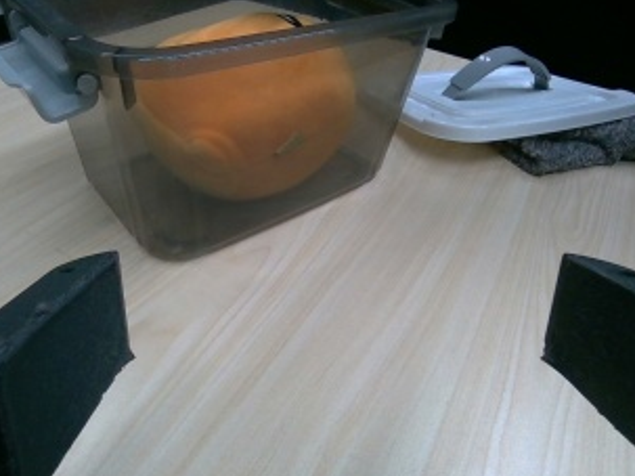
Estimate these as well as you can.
The distance from the container at [164, 198] to the dark grey cloth at [583, 145] is 37 centimetres.
The nearer to the camera, of the dark grey cloth at [583, 145] and the container at [164, 198], is the container.
By my estimate, the spot at pixel [415, 248] is 30 centimetres from the camera.
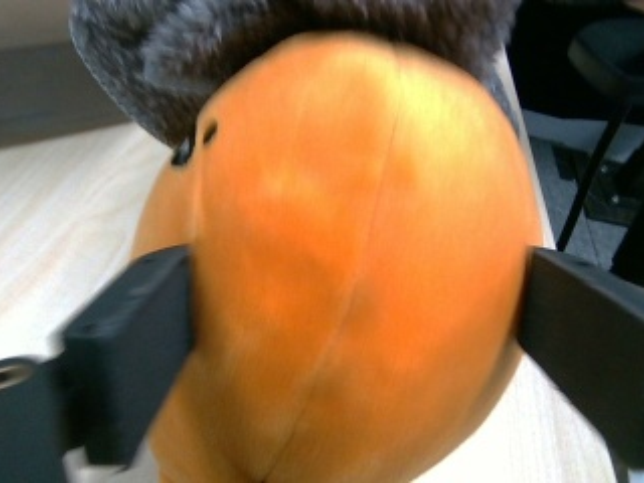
The distance from the ball at [345, 262] to the spot at pixel [504, 284] is 4 centimetres.
The nearer to the camera, of the spot at pixel [594, 105] and the ball at [345, 262], is the ball at [345, 262].
By my estimate, the spot at pixel [407, 214] is 8 centimetres from the camera.
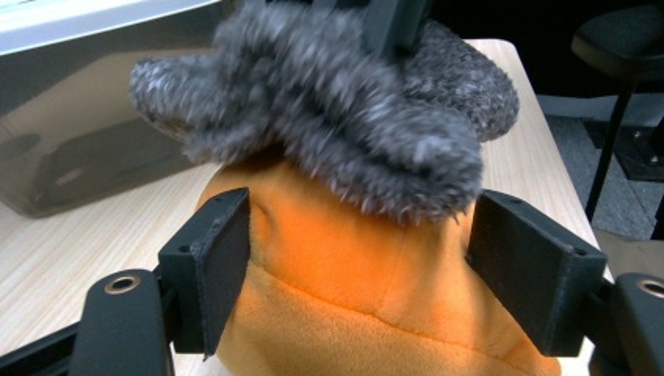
The distance from the spot at pixel [345, 152] to the orange plush at [353, 274] is 4 centimetres.
The nearer to the camera, of the spot at pixel [179, 268] and the orange plush at [353, 274], is the spot at pixel [179, 268].
By my estimate, the spot at pixel [216, 94] is 10 centimetres from the camera.
